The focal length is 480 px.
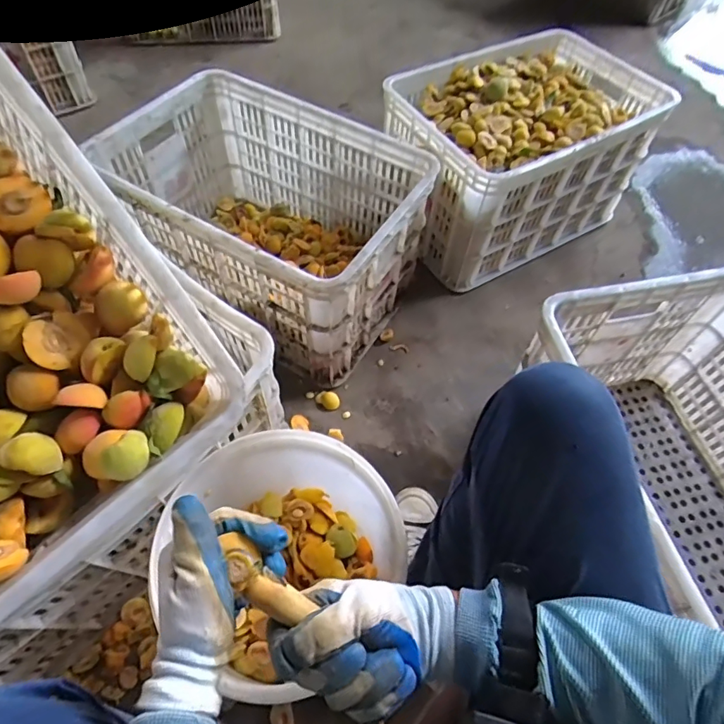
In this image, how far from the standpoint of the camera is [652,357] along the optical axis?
0.867 m

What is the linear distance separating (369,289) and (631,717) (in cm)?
61.7

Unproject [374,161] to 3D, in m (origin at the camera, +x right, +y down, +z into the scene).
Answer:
(0.023, -0.359, 0.853)

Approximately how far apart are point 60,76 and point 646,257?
1531 mm

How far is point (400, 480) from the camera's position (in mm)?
807

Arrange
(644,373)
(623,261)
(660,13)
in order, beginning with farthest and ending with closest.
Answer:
(660,13), (623,261), (644,373)

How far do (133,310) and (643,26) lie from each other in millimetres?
1925

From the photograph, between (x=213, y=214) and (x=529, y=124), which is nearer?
(x=529, y=124)

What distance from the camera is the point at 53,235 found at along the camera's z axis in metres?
0.455

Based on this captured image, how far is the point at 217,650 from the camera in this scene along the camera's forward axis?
31.8 cm

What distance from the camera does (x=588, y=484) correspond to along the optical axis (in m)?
0.382

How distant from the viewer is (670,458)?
83.7cm

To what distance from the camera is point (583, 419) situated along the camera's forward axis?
392 mm

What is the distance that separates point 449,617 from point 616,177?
0.992m

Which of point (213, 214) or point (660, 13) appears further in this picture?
point (660, 13)

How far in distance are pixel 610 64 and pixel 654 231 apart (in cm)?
38.8

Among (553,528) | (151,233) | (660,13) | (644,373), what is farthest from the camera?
(660,13)

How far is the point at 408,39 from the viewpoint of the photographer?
177.3 centimetres

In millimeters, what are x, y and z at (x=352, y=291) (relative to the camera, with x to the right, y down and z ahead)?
(-15, -105, 710)

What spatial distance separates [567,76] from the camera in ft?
3.256

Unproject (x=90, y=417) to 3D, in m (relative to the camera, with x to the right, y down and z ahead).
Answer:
(-0.264, 0.054, 0.463)

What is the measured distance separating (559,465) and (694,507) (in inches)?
23.07

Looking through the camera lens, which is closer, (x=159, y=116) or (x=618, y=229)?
(x=159, y=116)
